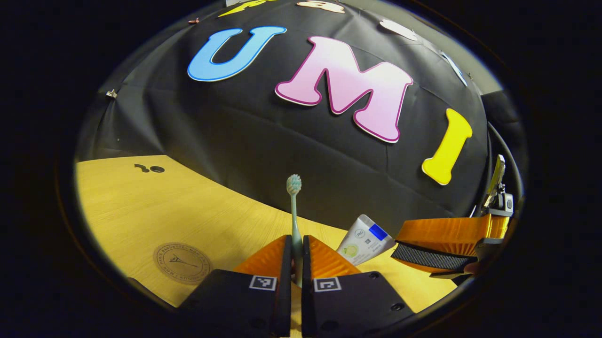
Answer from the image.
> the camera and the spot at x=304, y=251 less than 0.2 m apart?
yes
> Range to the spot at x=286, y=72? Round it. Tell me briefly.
That's 0.32 m.
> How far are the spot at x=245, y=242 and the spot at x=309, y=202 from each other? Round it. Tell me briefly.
Estimated: 0.23 m.
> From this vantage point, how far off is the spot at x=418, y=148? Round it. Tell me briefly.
Estimated at 0.35 m.
